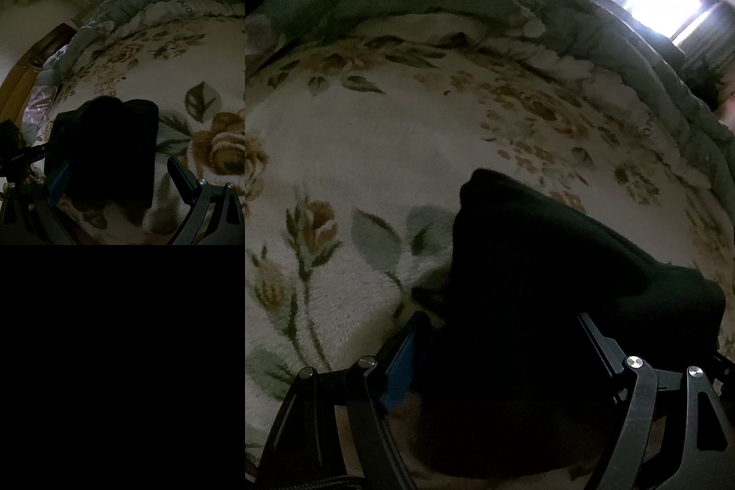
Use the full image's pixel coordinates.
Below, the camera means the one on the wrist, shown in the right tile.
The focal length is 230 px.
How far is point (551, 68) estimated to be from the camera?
0.400 metres

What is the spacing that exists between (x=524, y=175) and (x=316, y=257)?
0.202m

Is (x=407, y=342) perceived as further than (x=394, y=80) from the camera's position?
No

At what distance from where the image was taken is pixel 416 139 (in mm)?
205

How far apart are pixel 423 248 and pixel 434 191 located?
0.052m

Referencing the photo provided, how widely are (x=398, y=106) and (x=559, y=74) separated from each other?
0.393 m

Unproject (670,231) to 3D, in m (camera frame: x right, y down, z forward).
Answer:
(0.321, -0.028, 0.327)

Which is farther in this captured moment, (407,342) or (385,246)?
(385,246)

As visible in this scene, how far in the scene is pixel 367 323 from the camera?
12.4 cm

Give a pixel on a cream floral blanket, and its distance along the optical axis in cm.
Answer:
[374, 158], 17.9 cm

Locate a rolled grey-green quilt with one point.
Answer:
(675, 95)

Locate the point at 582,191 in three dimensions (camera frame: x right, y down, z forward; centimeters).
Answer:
(11.0, -6.6, 26.1)

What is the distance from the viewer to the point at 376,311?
0.129 meters

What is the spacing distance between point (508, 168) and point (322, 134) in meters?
0.198

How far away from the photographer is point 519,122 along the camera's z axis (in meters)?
0.284

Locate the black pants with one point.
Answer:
(562,294)

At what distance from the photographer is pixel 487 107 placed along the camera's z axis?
274 mm

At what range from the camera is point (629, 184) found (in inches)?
12.94

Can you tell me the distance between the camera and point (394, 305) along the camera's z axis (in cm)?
13.6

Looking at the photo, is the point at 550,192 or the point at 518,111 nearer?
the point at 550,192
